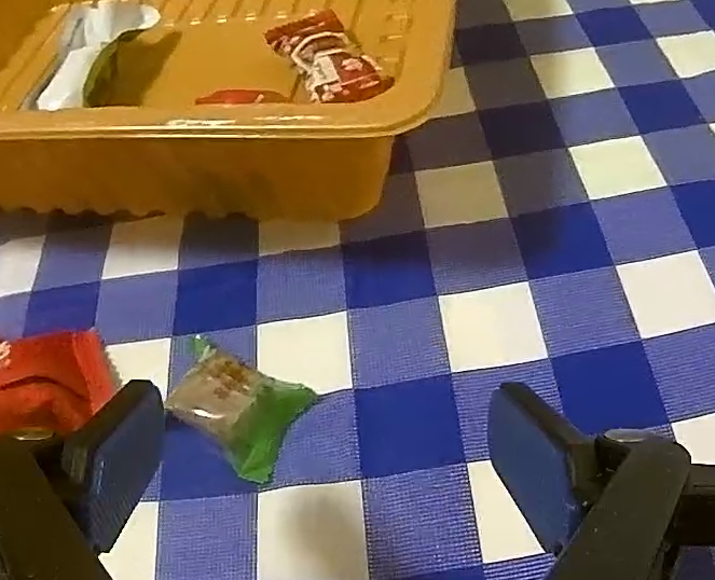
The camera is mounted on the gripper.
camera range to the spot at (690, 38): 302mm.
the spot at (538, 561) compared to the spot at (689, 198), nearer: The spot at (538, 561).
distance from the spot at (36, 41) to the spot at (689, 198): 325mm.
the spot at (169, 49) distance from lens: 352mm.
